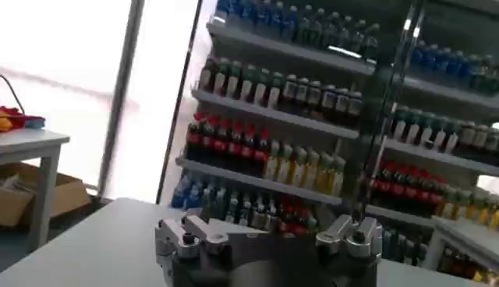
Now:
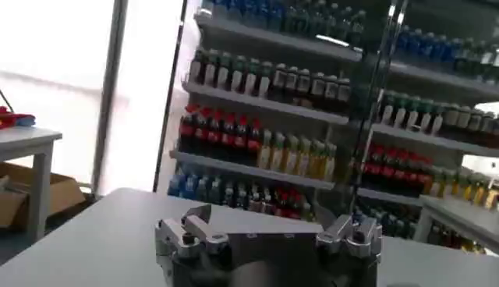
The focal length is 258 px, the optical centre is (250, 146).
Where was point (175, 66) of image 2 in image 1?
[185, 73]
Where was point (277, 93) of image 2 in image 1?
[286, 104]
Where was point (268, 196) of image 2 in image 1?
[273, 208]
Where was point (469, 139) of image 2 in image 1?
[486, 159]
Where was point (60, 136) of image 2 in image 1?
[68, 139]
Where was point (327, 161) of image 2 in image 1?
[336, 175]
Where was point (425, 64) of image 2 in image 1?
[440, 80]
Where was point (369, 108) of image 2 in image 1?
[381, 122]
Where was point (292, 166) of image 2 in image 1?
[299, 179]
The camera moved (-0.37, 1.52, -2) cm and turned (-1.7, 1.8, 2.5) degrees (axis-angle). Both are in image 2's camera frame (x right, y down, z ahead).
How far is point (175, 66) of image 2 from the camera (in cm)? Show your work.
Same point in image 1: (185, 73)
Lens distortion: small
With the camera's turn undone = (185, 73) rotated by (1.7, -1.8, -2.5) degrees = (172, 67)
Shift in x = 172 - 175 = -3 px, too small to triangulate
Estimated depth: about 119.8 cm
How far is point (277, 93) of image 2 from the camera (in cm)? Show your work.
Same point in image 1: (286, 104)
Lens distortion: small
With the camera's turn undone = (286, 104) rotated by (1.7, -1.8, -2.5) degrees = (276, 95)
Shift in y = 95 - 93 = 2 px, too small to triangulate
Estimated depth: about 139.5 cm
